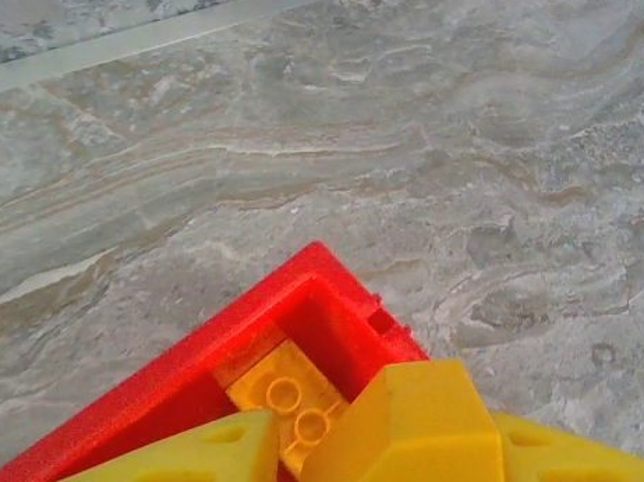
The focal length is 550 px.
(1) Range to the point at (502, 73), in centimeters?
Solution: About 33.6 centimeters
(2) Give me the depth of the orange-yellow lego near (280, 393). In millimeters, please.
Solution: About 210 millimeters
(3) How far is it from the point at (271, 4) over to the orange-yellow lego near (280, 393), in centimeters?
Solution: About 24.3 centimeters
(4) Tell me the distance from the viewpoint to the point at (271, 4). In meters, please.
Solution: About 0.340 meters
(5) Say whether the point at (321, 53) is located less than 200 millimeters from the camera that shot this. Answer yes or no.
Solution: No
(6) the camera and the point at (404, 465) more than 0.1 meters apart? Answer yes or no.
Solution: No
